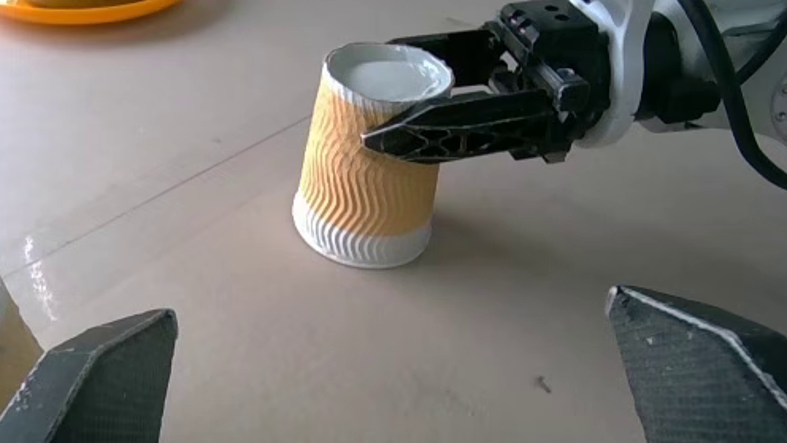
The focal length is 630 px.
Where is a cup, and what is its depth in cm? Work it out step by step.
Position in the image: (362, 202)
Edge pixels: (354, 266), (387, 44)
Span in the image = sqrt((387 - 354)^2 + (266 - 44)^2) = 224 px
Physical span: about 10.3 cm
Distance from the camera = focal length * physical span / span in the image = 630 * 10.3 / 224 = 29.0 cm
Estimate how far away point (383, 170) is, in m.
0.274
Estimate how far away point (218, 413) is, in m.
0.239
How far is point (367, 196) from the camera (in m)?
0.282
